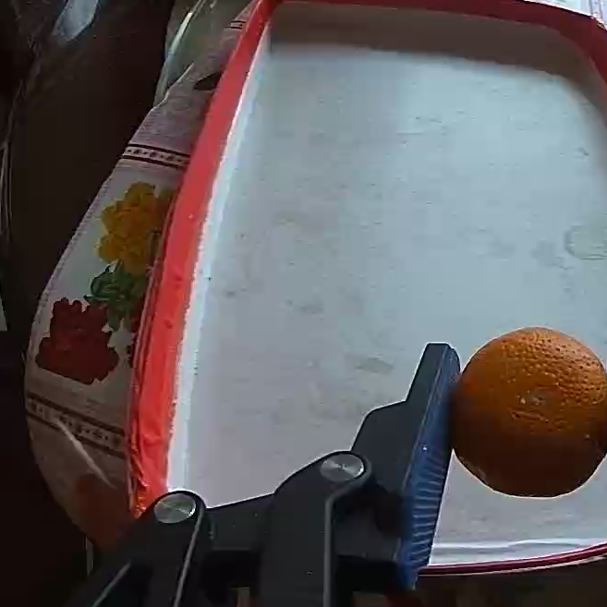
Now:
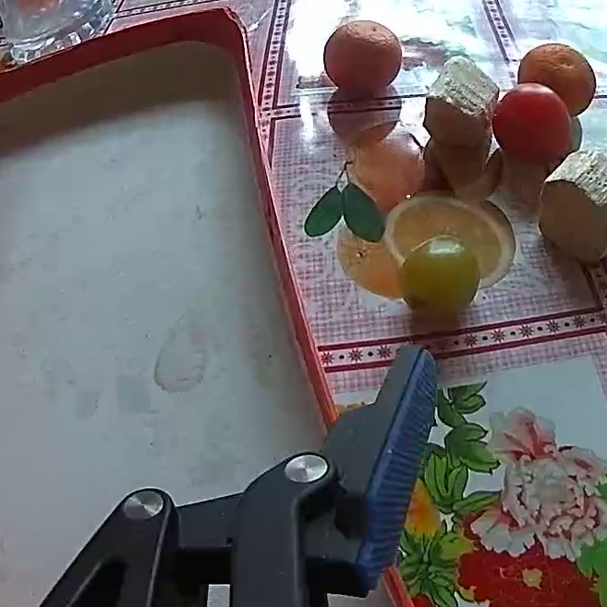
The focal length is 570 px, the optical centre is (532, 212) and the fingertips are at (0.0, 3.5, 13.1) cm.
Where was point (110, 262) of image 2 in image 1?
[508, 161]
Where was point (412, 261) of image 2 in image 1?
out of view
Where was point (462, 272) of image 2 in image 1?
out of view
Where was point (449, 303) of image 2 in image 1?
out of view
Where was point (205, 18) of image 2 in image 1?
[577, 18]
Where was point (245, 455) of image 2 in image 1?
out of view
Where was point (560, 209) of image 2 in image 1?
out of view
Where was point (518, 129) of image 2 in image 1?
out of view
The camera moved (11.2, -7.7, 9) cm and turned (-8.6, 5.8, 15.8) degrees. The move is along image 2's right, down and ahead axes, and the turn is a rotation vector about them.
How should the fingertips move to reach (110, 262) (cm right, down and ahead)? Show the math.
In image 1: (508, 161)
Lens distortion: too large to triangulate
Depth by eye ≈ 17.4 cm
Right of the camera ≈ -16.2 cm
Down from the camera ≈ 1.9 cm
Offset = (right, down, depth) − fingertips = (-16.2, 1.9, 17.4) − (0.0, 3.5, 13.1) = (-16.2, -1.6, 4.3) cm
Is that point where the fingertips would close? no
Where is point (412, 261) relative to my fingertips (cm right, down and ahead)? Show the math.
In image 1: out of view, so can't triangulate
Depth by eye ≈ 17.7 cm
Right of the camera = (x − centre x) × depth / focal length = (412 − 532) × 17.7 / 570 = -3.7 cm
Down from the camera = (y − centre y) × depth / focal length = (261 − 212) × 17.7 / 570 = 1.5 cm
Offset = (right, down, depth) − fingertips = (-3.7, 1.5, 17.7) − (0.0, 3.5, 13.1) = (-3.7, -2.0, 4.6) cm
Is that point where the fingertips would close? no
